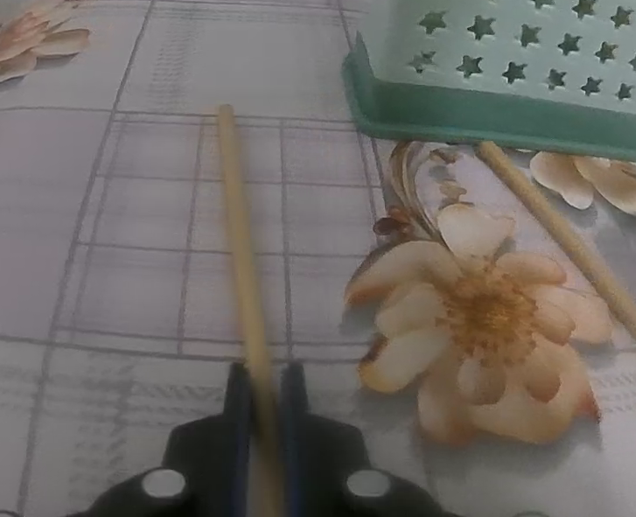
Tell me how far into the scene the green basket at (569, 9) sits, measured from the camera.
Answer: roughly 6.3 inches
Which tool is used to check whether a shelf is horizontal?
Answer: A spirit level
I want to know how far pixel (105, 462) is from the camera.
Answer: roughly 4.4 inches
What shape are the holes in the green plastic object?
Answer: Five-pointed stars
Distance, pixel (105, 462) to the flowered tablecloth at (55, 234)?
Answer: roughly 2.9 inches
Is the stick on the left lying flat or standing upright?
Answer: It is lying flat on the tablecloth.
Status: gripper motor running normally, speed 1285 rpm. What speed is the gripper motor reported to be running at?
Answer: 1285 rpm
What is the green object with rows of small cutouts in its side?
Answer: A plastic basket
How much more distant than the flowered tablecloth at (55, 234) is pixel (574, 98)?
Answer: roughly 1.6 inches
